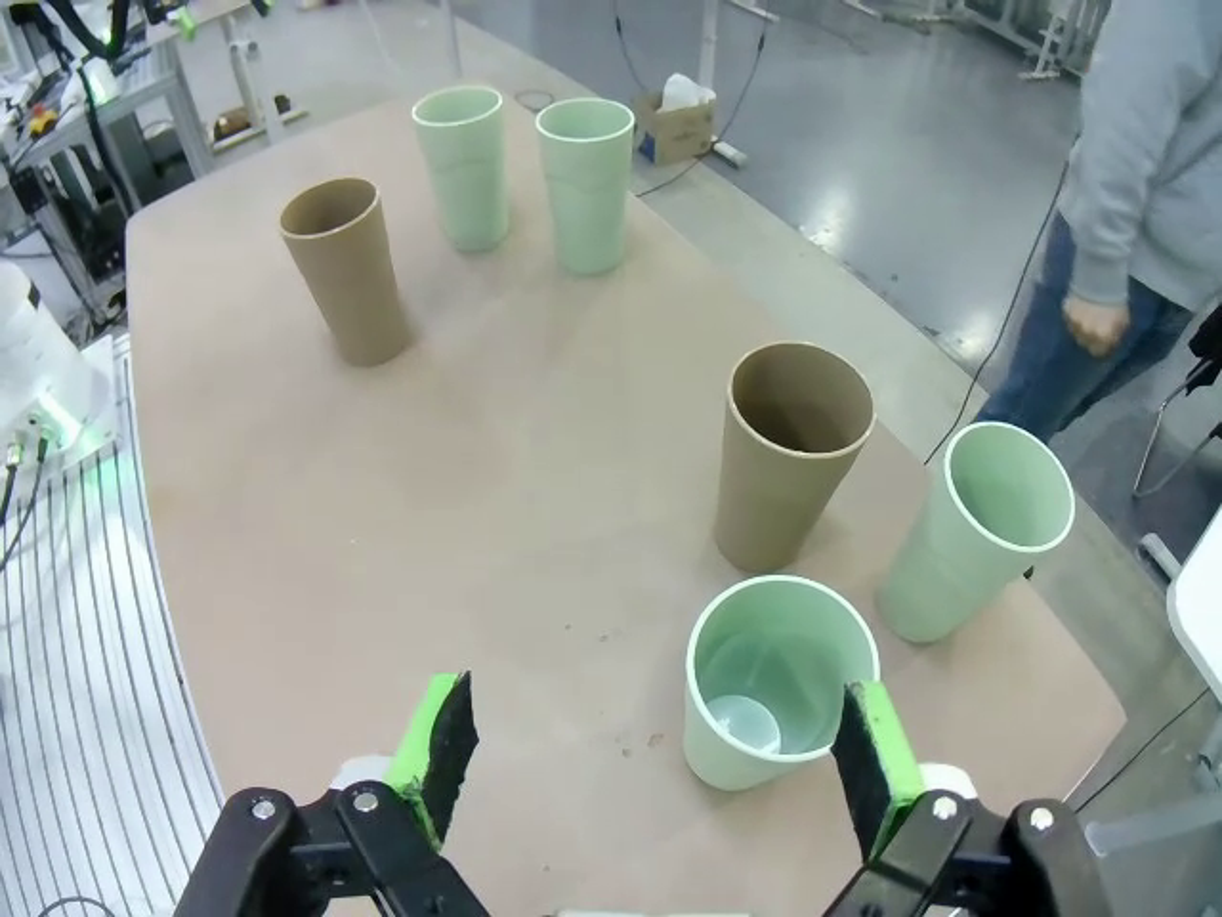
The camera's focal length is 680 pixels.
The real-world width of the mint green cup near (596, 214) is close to 0.072 m.
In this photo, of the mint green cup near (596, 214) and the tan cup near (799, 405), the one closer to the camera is the tan cup.
